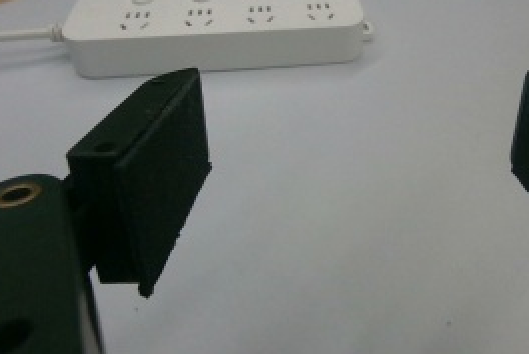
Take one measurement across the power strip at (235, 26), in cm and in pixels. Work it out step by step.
Physical span ≈ 19.7 cm
Edges: (64, 36), (363, 19)
Span in the image = √((363 - 64)² + (36 - 19)²) = 299 px
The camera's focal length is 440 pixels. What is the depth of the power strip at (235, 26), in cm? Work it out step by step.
Depth = focal length · physical span / span in the image = 440 · 19.7 / 299 = 29.0 cm
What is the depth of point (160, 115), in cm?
8.6
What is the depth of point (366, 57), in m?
0.33
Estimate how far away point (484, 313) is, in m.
0.19
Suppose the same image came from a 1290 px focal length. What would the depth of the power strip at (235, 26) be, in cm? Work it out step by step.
Depth = focal length · physical span / span in the image = 1290 · 19.7 / 299 = 85.0 cm
